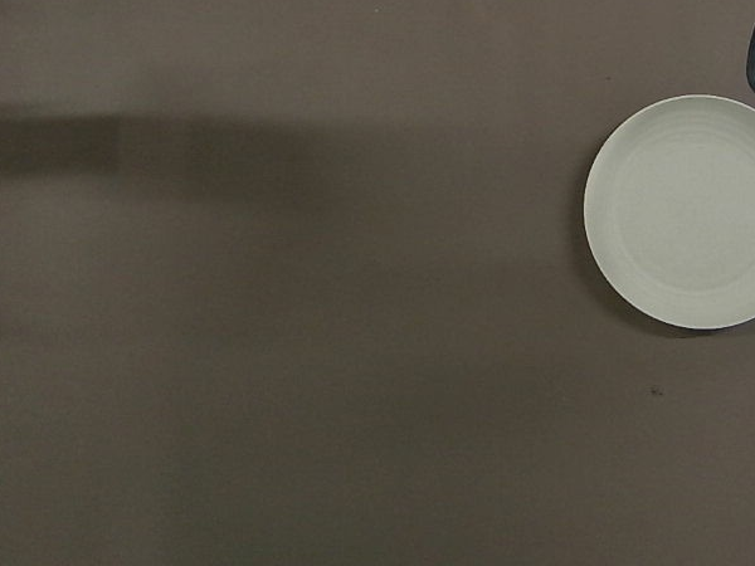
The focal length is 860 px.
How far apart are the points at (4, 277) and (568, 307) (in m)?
0.552
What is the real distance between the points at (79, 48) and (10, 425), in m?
0.373
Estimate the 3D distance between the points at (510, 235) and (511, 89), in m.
0.148
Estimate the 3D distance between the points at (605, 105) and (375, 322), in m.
0.315
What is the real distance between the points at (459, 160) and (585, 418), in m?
0.279
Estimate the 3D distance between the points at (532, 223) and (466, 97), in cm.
14.4
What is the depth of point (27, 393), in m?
0.830
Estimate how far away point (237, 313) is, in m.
0.844
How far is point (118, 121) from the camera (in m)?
0.855
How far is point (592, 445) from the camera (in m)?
0.829
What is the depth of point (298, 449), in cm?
82.7
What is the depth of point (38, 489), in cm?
81.5
